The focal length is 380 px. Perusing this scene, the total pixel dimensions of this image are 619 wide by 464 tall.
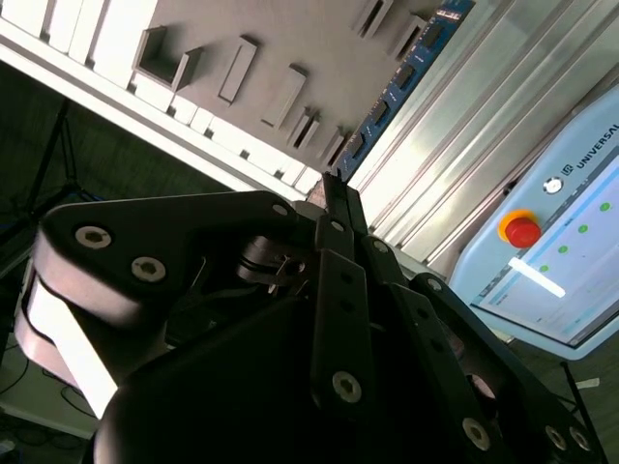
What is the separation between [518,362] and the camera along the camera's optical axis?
102 millimetres

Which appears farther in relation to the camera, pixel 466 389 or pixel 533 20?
pixel 533 20

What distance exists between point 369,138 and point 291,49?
20.0 centimetres

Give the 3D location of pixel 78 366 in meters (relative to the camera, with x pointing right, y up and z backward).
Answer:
(-0.043, -0.026, -0.070)

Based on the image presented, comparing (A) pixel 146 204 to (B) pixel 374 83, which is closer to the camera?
(A) pixel 146 204

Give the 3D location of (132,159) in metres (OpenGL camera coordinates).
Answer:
(-0.573, 0.227, -1.237)

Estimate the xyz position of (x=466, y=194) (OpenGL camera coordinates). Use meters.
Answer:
(0.165, 0.036, -0.397)

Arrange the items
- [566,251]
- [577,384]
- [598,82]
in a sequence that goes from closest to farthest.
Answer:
[598,82] < [566,251] < [577,384]

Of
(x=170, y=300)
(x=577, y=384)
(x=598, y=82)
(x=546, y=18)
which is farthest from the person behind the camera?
(x=577, y=384)

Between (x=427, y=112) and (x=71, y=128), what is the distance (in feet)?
3.968

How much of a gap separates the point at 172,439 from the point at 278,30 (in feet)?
1.085

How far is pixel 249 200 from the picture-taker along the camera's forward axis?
0.108m

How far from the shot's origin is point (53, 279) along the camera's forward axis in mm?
70

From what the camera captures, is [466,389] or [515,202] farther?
[515,202]

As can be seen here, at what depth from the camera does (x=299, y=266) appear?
0.112m

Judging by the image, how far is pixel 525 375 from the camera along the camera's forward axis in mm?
98

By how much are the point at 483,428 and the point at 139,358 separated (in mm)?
64

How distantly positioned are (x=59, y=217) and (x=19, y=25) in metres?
0.368

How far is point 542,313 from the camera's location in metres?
0.439

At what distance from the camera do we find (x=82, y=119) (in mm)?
1171

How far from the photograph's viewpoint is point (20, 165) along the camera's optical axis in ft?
4.149

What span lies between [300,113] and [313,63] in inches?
1.77

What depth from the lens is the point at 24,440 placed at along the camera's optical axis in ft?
6.321
